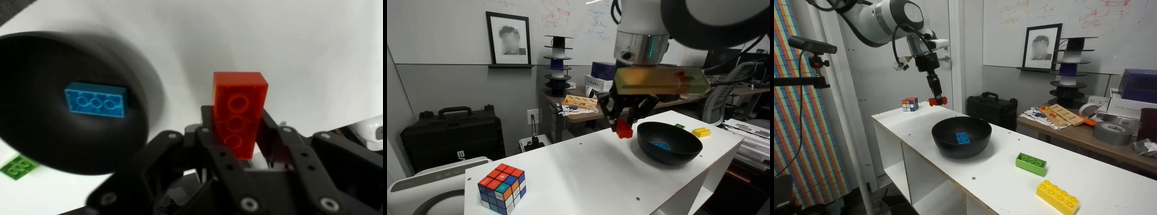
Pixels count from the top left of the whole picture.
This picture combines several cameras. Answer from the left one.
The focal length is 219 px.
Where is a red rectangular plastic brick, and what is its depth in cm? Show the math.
Pixel: (239, 115)
Endpoints: (213, 115), (262, 116)
Span in pixels = √((262 − 213)² + (116 − 115)²) = 49 px
Actual span ≈ 3.3 cm
Depth = focal length × actual span ÷ span in pixels = 219 × 3.3 ÷ 49 = 14.7 cm
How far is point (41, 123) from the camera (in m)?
0.27
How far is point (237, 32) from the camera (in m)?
0.23
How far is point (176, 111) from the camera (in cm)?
28.7
